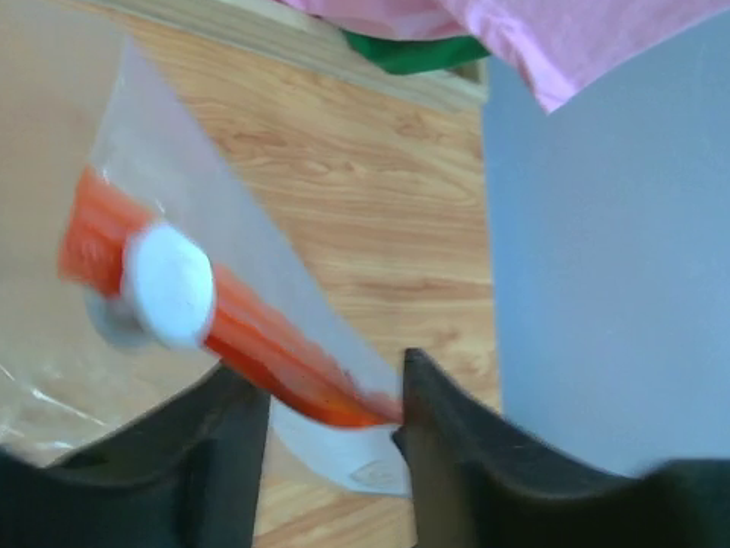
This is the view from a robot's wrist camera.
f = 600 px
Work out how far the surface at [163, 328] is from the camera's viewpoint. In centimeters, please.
9.3

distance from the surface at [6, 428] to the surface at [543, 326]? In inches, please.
24.2

